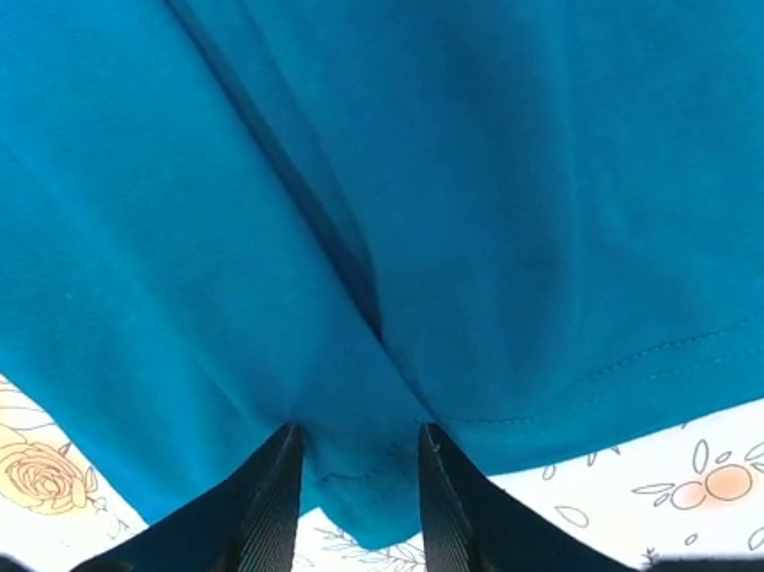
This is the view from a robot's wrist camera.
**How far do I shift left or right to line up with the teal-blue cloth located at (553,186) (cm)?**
3.6 centimetres right.

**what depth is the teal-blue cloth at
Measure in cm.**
12.7 centimetres.

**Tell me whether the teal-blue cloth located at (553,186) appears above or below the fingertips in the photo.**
Above.

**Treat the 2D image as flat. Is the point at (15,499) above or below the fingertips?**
Below.

